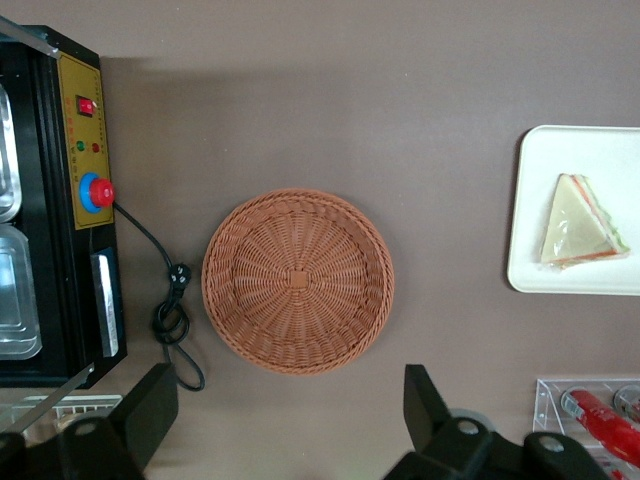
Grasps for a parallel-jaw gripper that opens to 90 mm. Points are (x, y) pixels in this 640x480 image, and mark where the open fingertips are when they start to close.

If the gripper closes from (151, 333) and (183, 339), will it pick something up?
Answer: No

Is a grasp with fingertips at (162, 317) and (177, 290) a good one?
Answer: No

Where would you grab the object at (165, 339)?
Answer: [[153, 301], [186, 306]]

